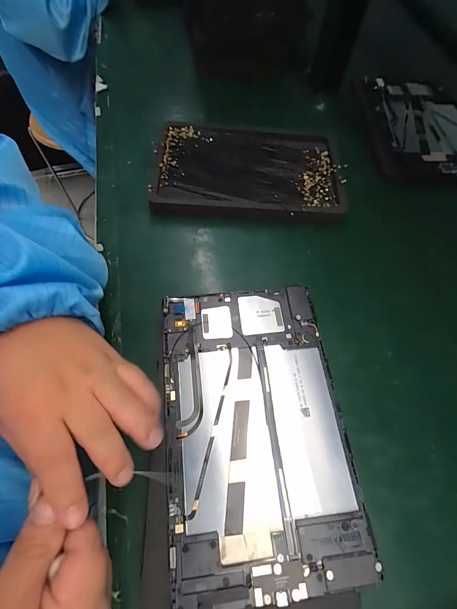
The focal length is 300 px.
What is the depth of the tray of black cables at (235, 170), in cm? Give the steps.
Edge pixels: (147, 189), (348, 204)
True span: about 26.9 cm
Span in pixels = sqrt((348 - 147)^2 + (204 - 189)^2) = 202 px
Distance from the camera = focal length * true span / span in pixels = 300 * 26.9 / 202 = 40.0 cm
